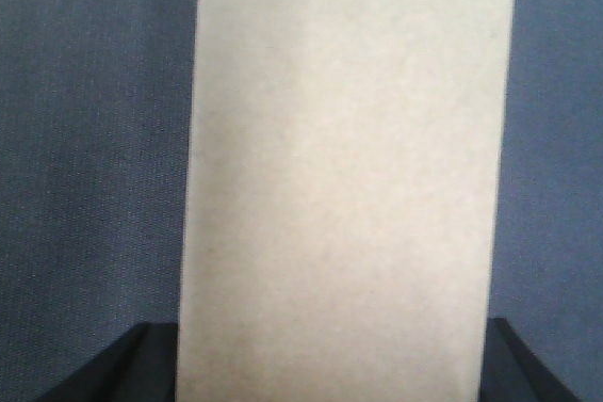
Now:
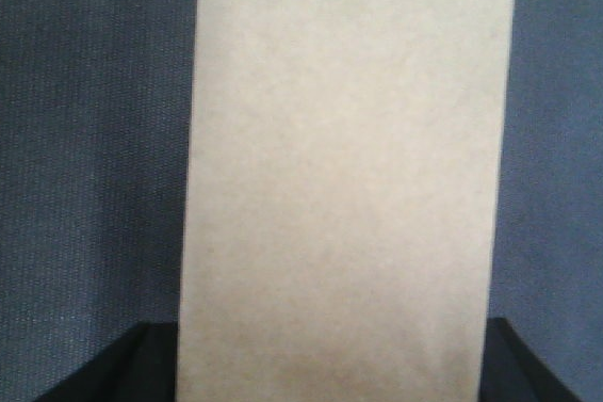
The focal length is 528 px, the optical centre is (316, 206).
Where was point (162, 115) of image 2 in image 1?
hidden
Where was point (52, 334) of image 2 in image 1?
hidden
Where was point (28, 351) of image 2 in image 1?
hidden
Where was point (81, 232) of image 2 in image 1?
[179, 295]
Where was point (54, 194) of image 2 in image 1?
[159, 264]
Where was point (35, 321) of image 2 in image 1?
hidden
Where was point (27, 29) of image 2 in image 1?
[142, 136]
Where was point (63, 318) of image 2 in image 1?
hidden
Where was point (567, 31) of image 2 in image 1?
[597, 109]
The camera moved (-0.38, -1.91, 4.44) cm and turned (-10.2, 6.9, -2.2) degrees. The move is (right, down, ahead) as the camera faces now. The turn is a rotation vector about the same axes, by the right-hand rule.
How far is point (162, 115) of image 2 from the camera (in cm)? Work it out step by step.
In image 1: hidden, so can't triangulate
Depth: about 27.0 cm
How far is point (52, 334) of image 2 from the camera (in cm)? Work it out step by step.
In image 1: hidden, so can't triangulate
Depth: about 25.3 cm
